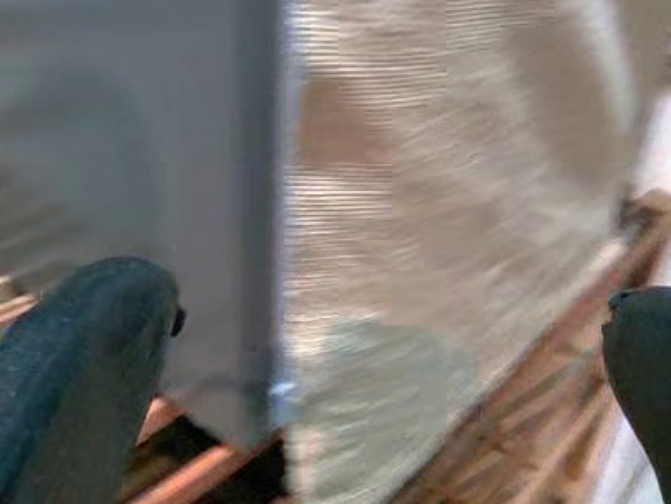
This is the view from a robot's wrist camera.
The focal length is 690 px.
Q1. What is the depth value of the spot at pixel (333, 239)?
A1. 22.2 centimetres

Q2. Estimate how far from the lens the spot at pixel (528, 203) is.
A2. 30.8 centimetres

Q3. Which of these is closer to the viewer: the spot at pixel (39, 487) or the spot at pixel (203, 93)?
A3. The spot at pixel (39, 487)

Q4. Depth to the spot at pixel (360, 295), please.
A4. 24.1 centimetres

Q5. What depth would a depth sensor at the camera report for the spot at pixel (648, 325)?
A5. 9.1 centimetres

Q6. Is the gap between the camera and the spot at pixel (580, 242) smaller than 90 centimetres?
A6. Yes

